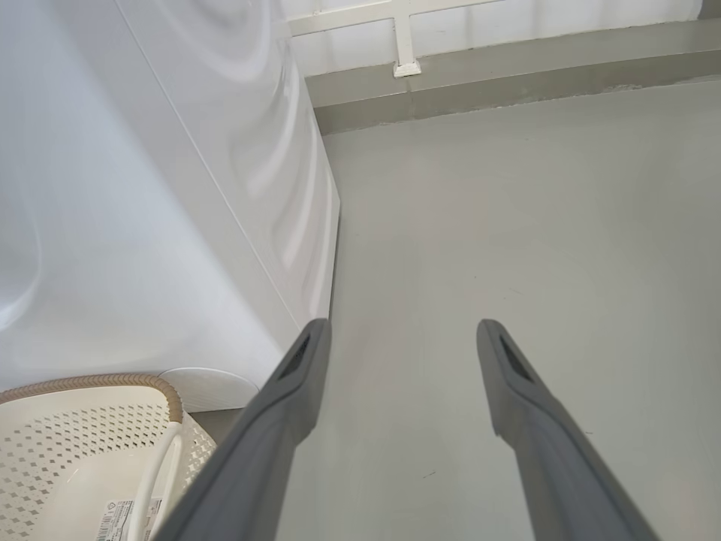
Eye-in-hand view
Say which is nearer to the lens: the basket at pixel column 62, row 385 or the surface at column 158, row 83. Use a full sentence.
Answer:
Between the basket at pixel column 62, row 385 and the surface at column 158, row 83, the lens is nearest to the surface at column 158, row 83.
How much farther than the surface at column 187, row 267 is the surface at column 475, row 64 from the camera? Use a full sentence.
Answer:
Along the viewing axis, the surface at column 475, row 64 lies beyond the surface at column 187, row 267 by 70.8 cm.
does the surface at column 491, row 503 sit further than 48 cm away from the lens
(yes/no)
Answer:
No
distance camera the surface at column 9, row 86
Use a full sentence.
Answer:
The depth of the surface at column 9, row 86 is 19.9 cm.
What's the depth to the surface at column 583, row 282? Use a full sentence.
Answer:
Measured from the camera, the surface at column 583, row 282 is 51.5 cm away.
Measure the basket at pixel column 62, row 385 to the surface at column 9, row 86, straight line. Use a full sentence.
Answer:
The Euclidean distance from the basket at pixel column 62, row 385 to the surface at column 9, row 86 measures 33.1 cm.
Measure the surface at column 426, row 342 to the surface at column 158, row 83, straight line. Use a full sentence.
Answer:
The segment joining the surface at column 426, row 342 and the surface at column 158, row 83 has a length of 40.0 cm.
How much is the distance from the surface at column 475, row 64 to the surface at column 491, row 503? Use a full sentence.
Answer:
Taking depth into account, the surface at column 475, row 64 and the surface at column 491, row 503 are 102.9 cm apart.
